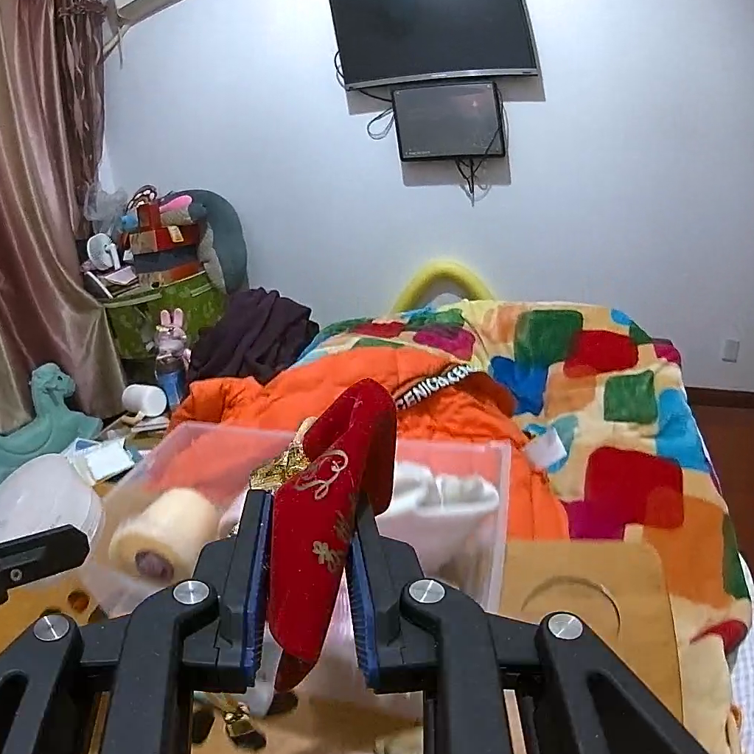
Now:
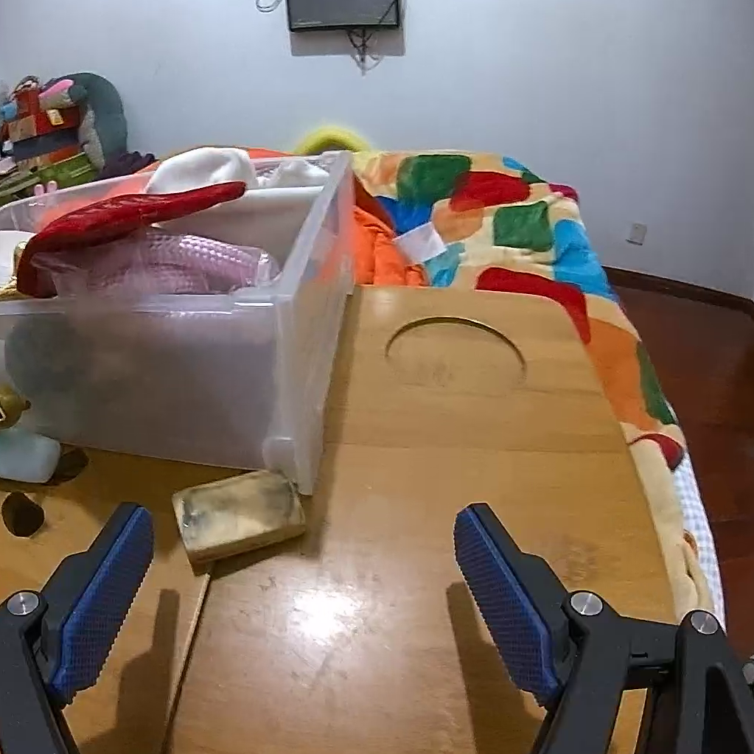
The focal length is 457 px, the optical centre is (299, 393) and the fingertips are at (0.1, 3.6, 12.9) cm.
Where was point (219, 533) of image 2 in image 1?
out of view
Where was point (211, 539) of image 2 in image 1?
out of view
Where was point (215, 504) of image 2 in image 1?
[406, 748]
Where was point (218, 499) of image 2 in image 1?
[408, 744]
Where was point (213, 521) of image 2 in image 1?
out of view
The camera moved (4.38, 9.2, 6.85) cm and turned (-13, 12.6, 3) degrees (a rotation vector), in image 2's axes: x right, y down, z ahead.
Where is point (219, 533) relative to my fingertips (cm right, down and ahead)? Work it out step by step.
In image 1: out of view, so can't triangulate
Depth ≈ 13.2 cm
Right of the camera ≈ -2.4 cm
Down from the camera ≈ 4.3 cm
From the fingertips = (right, down, depth) - fingertips = (-2.4, 4.3, 13.2) - (0.1, 3.6, 12.9) = (-2.5, 0.7, 0.3) cm
If I closed now, would that point be between the fingertips? maybe
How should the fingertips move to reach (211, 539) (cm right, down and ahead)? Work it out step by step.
In image 1: out of view, so can't triangulate
Depth ≈ 13.0 cm
Right of the camera ≈ -2.6 cm
Down from the camera ≈ 4.4 cm
From the fingertips = (right, down, depth) - fingertips = (-2.6, 4.4, 13.0) - (0.1, 3.6, 12.9) = (-2.7, 0.8, 0.1) cm
If I closed now, would that point be between the fingertips? maybe
